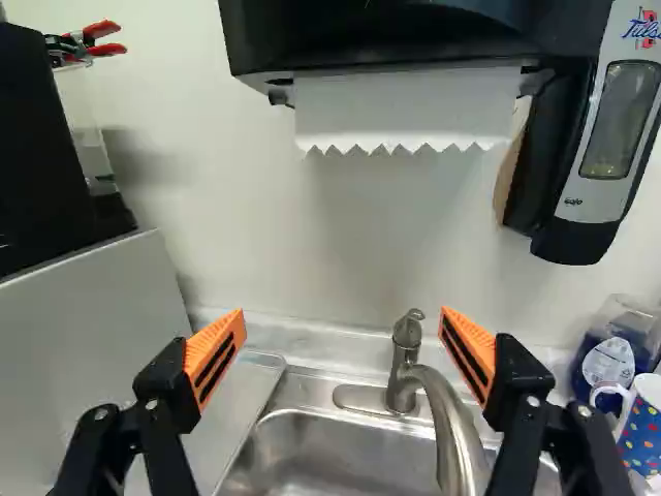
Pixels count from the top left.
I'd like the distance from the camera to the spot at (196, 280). Estimated at 595 mm.
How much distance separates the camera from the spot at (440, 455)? It's 236 mm away.
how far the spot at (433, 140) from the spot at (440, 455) Just about 300 mm.
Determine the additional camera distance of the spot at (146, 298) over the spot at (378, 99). Roughly 238 mm farther from the camera.
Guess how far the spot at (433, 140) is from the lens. About 225 mm from the camera.
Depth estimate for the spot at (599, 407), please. I'd say 403 mm.
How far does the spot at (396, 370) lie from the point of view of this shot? It's 426 mm away.
